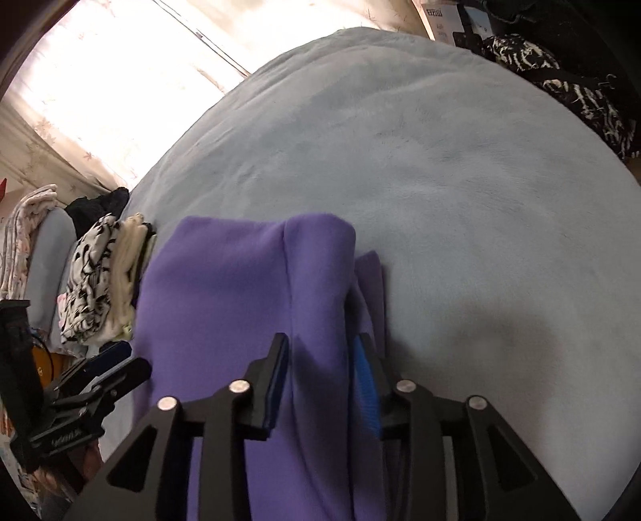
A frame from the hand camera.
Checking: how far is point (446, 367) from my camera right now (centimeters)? About 13.4 cm.
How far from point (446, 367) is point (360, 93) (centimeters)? About 38.5 cm.
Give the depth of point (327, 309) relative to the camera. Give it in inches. About 4.9 in.
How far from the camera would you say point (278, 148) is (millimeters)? About 342 mm.
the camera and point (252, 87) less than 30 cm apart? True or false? False.
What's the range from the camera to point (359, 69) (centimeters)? About 34.6 cm.
